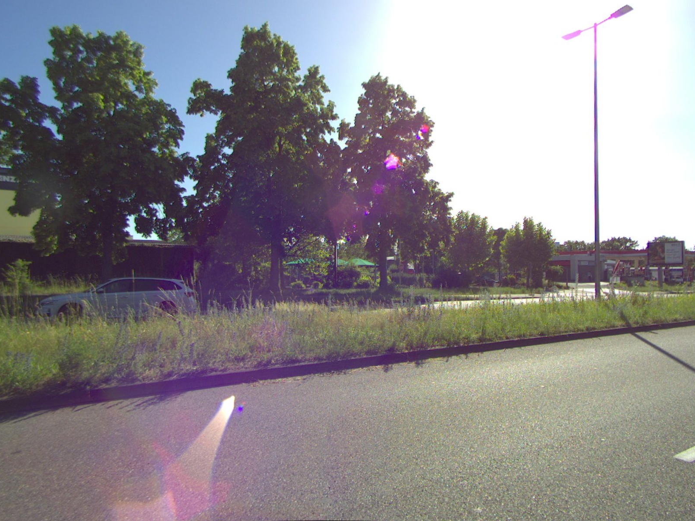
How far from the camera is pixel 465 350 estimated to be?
7482 millimetres

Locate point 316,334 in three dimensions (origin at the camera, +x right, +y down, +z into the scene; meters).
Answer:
(-0.52, 1.19, 7.17)

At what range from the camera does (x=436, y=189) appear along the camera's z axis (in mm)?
33805

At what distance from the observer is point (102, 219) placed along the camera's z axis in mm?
22814

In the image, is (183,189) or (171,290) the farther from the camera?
(183,189)

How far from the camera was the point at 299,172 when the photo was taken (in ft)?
96.8

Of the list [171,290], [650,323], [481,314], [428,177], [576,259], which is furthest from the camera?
[576,259]

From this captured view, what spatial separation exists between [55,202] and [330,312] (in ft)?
75.9

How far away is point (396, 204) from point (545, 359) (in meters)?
22.9

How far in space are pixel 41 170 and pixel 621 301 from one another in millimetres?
25083

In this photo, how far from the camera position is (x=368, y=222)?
2846cm

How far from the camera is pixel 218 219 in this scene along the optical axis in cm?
2787

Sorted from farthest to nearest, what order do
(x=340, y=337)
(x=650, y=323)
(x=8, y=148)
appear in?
(x=8, y=148) > (x=650, y=323) > (x=340, y=337)

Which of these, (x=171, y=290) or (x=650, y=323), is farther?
(x=171, y=290)

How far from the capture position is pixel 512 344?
8296mm

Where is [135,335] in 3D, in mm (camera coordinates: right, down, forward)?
(-3152, 1080, 6217)

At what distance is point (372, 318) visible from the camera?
348 inches

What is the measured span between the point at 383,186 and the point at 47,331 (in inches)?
975

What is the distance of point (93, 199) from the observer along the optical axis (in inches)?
897

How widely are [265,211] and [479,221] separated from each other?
2942 cm

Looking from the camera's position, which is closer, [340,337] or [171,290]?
[340,337]

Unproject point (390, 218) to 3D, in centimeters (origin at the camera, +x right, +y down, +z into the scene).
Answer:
(293, -280, 2978)

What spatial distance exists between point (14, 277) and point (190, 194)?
11302mm
